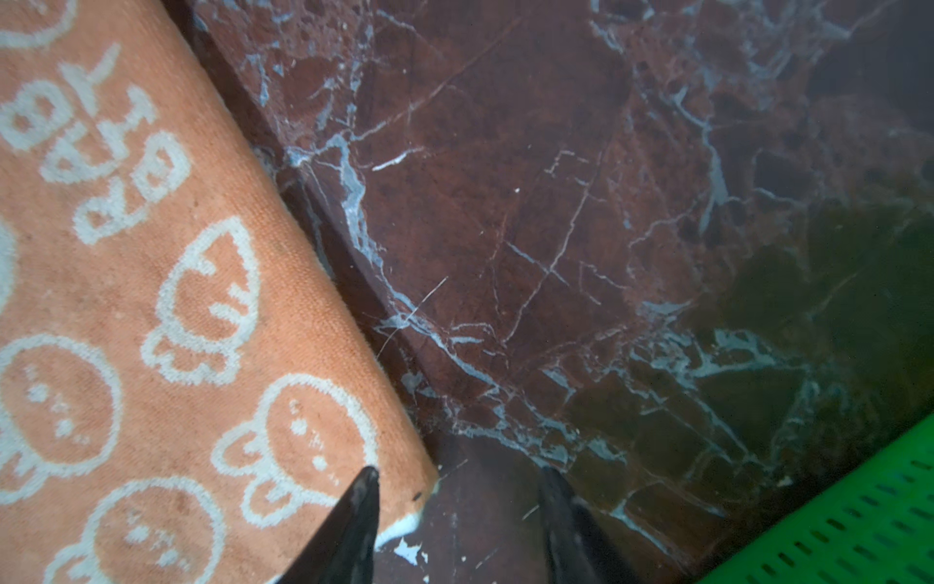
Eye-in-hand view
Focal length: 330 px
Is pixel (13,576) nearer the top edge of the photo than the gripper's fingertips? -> No.
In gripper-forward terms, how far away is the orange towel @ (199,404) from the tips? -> 31 mm in the pointing direction.
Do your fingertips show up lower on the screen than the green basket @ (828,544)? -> No.
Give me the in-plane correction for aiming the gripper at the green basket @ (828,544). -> 137 mm right and 42 mm down in the end effector's frame.
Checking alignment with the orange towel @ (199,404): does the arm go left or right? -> Left.
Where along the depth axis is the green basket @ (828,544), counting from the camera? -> About 120 mm.
